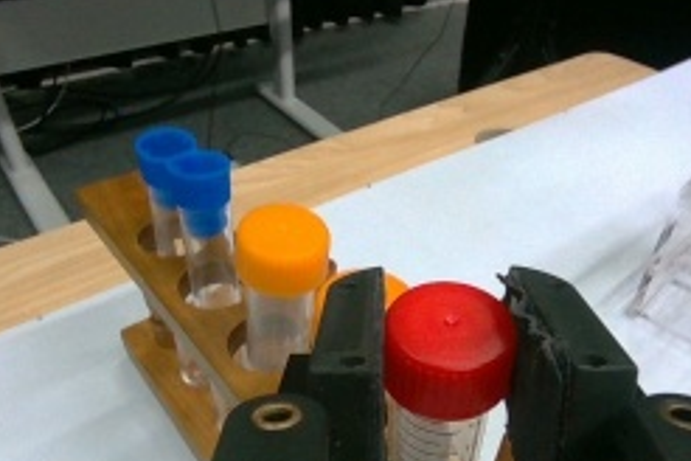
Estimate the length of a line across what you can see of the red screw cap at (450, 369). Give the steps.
True span ≈ 2.1 cm
Opposite edges: (450, 282), (450, 420)
Span in the image = 420 − 282 = 138 px
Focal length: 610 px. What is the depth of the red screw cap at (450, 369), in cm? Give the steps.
Depth = focal length × true span ÷ span in the image = 610 × 2.1 ÷ 138 = 9.3 cm
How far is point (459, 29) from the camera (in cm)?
246.4
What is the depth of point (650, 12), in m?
1.19
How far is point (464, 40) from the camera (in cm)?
148.6
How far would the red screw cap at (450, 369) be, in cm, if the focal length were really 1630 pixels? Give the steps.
Depth = focal length × true span ÷ span in the image = 1630 × 2.1 ÷ 138 = 24.8 cm
